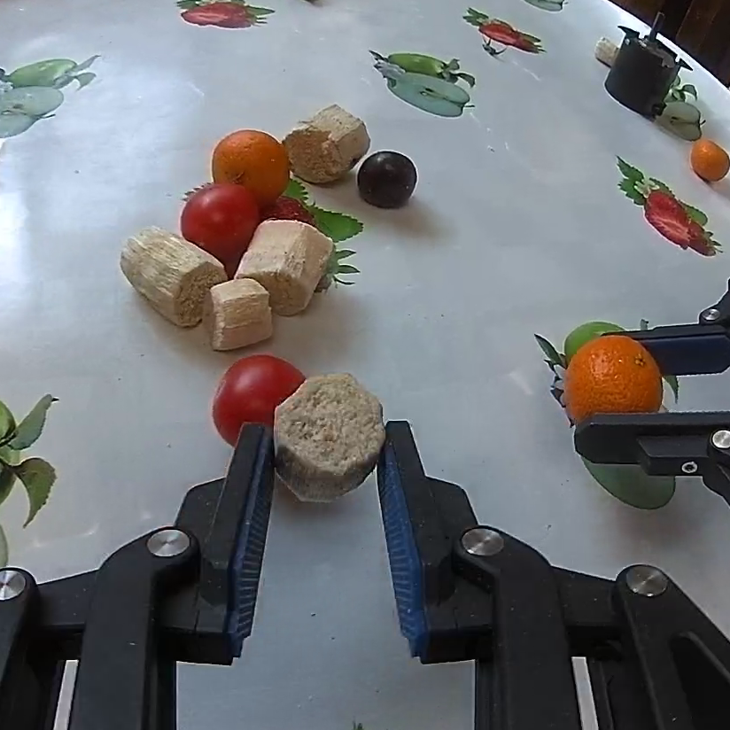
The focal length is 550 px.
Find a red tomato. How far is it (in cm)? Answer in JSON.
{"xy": [249, 394], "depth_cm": 15.8}
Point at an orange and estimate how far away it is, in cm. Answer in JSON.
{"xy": [613, 374], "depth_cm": 15.7}
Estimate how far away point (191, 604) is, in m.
0.071
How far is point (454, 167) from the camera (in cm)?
29.5
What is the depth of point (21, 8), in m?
0.379
